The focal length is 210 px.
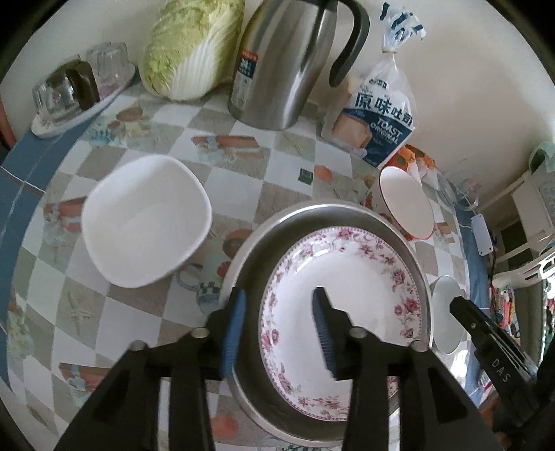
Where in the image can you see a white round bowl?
[447, 312]

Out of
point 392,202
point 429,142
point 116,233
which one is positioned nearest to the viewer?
point 116,233

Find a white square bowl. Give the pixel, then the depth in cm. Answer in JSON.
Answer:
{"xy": [146, 222], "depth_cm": 19.6}

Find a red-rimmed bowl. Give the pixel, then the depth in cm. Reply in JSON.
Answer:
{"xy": [406, 201], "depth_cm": 28.0}

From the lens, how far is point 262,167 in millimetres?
267

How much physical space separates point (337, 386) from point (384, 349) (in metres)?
0.131

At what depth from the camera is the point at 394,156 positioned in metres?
0.332

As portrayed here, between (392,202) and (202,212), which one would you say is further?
(392,202)

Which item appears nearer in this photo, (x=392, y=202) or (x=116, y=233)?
(x=116, y=233)

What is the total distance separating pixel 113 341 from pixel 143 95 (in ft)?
1.269

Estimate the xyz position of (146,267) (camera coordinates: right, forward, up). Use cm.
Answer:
(-12.8, 18.0, -2.9)

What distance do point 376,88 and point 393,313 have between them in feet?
0.954

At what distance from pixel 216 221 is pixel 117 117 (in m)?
0.265

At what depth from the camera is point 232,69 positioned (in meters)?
0.272

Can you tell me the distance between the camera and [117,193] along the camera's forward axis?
0.501 ft

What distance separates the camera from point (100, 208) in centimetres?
13.9

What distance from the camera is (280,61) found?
203 mm

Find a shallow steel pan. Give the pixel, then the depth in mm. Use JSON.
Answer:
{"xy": [264, 243], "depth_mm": 164}

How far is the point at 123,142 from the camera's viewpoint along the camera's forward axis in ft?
0.724

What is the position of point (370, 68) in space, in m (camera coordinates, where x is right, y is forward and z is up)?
(0.140, 0.219, 0.253)

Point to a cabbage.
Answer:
[187,52]

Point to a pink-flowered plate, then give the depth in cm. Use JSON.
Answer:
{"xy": [347, 288], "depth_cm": 20.2}

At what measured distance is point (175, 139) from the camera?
0.809ft
